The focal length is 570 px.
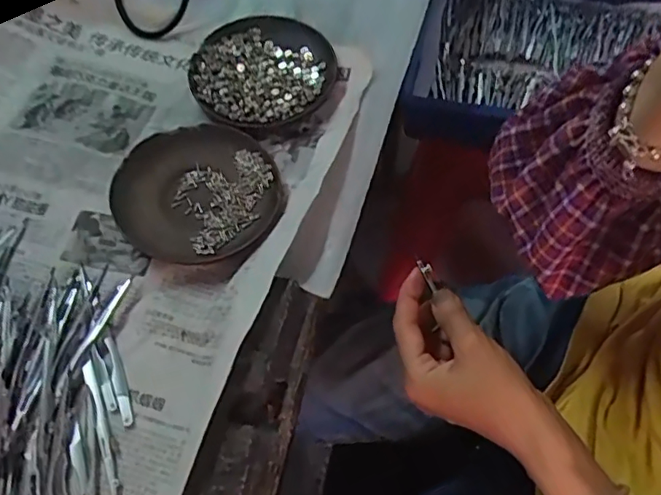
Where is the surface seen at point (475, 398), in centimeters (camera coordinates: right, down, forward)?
(8.8, 9.1, 34.1)

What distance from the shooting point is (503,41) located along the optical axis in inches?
28.09

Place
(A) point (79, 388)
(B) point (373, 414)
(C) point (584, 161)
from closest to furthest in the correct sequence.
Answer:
(C) point (584, 161)
(A) point (79, 388)
(B) point (373, 414)

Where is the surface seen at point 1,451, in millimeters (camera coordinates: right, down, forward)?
(-190, 118, 329)

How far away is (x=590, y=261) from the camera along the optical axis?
31.4 centimetres

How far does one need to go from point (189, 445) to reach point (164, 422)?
26 mm

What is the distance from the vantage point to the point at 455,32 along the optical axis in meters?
0.717

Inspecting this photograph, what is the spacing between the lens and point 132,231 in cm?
38.4

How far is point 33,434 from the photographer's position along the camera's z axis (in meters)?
0.335

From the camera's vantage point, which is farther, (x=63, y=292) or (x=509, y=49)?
(x=509, y=49)

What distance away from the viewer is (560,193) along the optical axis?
11.67 inches

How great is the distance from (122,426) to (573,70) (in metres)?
0.635

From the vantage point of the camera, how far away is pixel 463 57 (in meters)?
0.696

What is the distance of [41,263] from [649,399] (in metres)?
0.409

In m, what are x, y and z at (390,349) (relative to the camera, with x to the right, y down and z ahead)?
(0.047, 0.080, 0.446)

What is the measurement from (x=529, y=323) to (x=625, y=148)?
0.742 feet

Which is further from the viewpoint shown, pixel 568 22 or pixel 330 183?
pixel 568 22

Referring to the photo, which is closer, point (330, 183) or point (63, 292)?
point (63, 292)

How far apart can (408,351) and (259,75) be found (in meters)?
0.257

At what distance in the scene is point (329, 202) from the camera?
421 mm

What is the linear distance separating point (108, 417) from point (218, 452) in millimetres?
77

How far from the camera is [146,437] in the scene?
0.346 m

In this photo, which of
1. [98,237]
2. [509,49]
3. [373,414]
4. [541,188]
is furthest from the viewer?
[509,49]
